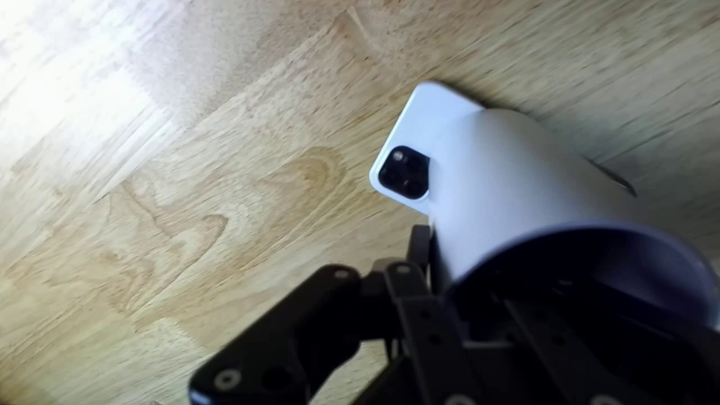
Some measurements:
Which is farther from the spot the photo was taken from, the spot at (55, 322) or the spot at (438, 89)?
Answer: The spot at (55, 322)
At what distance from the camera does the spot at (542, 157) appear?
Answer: Approx. 6.3 in
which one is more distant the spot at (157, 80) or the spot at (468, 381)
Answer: The spot at (157, 80)
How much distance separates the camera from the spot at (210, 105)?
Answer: Approx. 9.9 in
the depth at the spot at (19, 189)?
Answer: Approx. 11.6 in
